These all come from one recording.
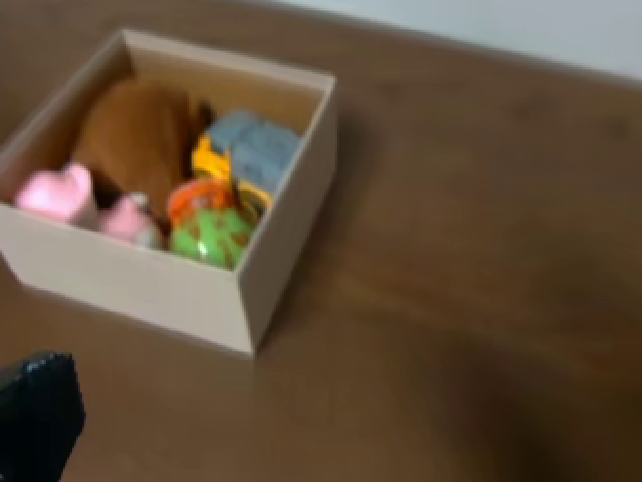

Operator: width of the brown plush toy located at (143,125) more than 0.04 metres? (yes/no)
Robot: yes
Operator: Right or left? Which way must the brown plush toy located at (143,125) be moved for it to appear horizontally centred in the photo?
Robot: right
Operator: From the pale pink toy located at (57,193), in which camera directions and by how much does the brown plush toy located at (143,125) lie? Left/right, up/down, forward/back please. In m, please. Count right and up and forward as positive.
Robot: [0.041, 0.050, 0.047]
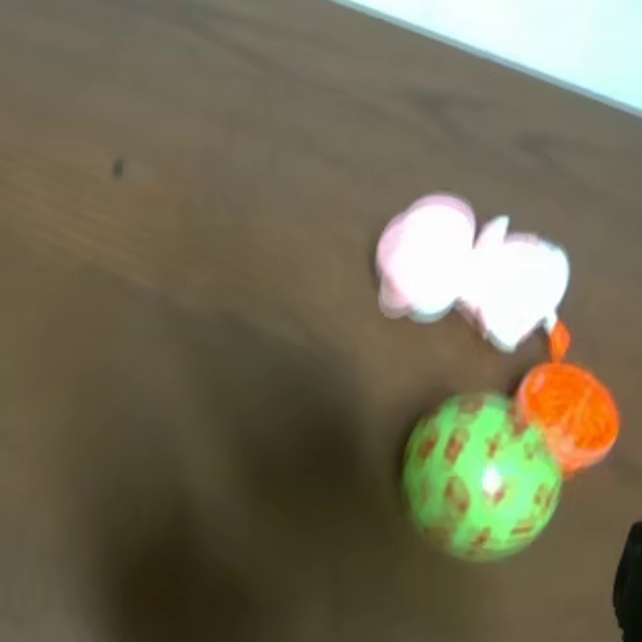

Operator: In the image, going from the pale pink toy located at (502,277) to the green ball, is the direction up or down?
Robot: down
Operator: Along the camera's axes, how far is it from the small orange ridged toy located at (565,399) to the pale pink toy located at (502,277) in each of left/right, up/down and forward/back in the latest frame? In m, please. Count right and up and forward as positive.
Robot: [-0.024, 0.063, 0.025]
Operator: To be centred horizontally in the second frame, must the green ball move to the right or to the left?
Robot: left
